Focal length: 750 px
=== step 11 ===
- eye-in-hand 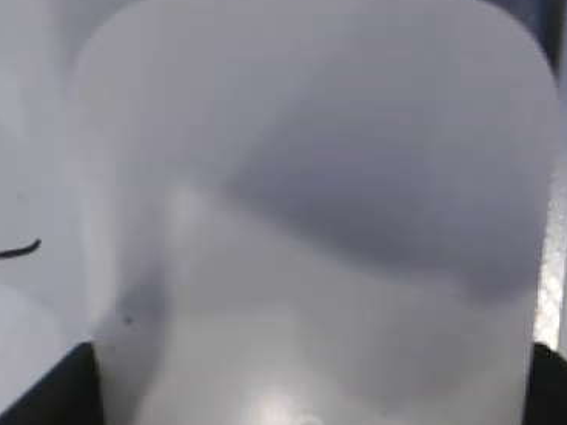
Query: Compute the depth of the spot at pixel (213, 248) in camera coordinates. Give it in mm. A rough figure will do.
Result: Approximately 101 millimetres.
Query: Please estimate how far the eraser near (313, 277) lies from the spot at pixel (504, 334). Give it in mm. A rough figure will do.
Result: My estimate is 28 millimetres.
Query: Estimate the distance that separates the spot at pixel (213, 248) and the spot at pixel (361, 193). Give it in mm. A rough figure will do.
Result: About 21 millimetres, straight-line.
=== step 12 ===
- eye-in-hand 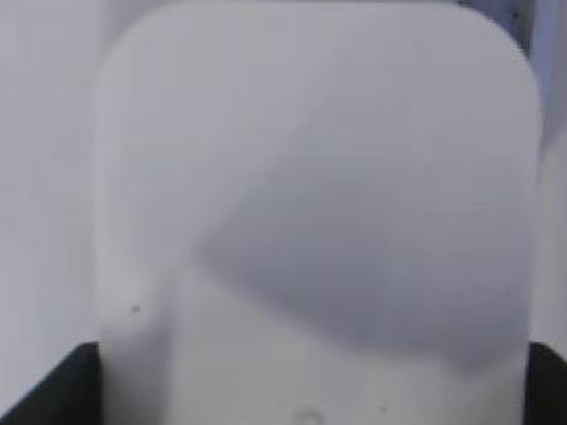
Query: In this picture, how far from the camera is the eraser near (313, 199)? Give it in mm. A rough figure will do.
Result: Depth: 103 millimetres.
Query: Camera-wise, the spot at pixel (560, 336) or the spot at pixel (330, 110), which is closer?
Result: The spot at pixel (330, 110) is nearer.
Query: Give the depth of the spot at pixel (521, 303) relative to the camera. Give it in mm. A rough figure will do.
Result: Roughly 103 millimetres from the viewpoint.
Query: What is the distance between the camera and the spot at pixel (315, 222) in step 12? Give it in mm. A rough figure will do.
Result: 103 millimetres or so.
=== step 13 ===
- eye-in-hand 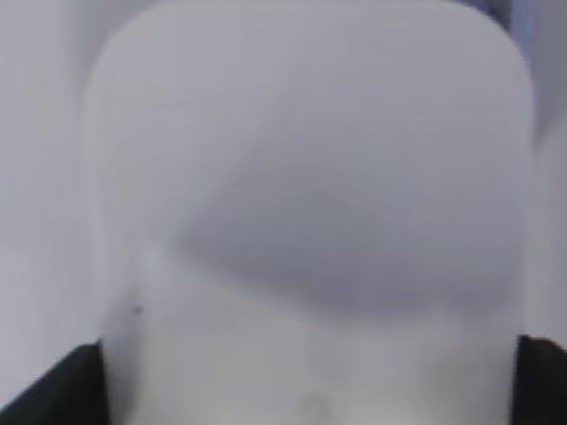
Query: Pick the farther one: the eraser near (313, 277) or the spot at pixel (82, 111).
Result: The spot at pixel (82, 111) is farther.
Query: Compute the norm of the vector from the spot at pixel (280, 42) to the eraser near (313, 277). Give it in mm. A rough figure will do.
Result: About 32 millimetres.
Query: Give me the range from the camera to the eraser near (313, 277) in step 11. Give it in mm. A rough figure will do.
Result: It's 101 millimetres away.
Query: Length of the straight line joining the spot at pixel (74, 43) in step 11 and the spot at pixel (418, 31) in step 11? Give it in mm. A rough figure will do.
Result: Estimated: 59 millimetres.
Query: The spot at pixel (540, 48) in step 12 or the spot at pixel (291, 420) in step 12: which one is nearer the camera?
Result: It looks like the spot at pixel (291, 420) in step 12 is nearer.
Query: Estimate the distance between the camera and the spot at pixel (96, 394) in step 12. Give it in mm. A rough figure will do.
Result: Depth: 107 millimetres.
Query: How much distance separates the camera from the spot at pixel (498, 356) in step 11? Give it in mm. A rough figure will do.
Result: It's about 103 millimetres away.
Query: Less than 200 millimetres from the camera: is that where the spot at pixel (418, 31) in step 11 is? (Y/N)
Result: Y
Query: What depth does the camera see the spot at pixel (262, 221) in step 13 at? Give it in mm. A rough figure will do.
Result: I'd estimate 104 millimetres.
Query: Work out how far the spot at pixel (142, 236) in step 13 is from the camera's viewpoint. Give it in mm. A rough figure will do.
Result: 105 millimetres, roughly.
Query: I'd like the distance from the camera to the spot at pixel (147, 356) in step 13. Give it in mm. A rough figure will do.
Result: Around 108 millimetres.
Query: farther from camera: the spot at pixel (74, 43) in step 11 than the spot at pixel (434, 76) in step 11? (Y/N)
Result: Y
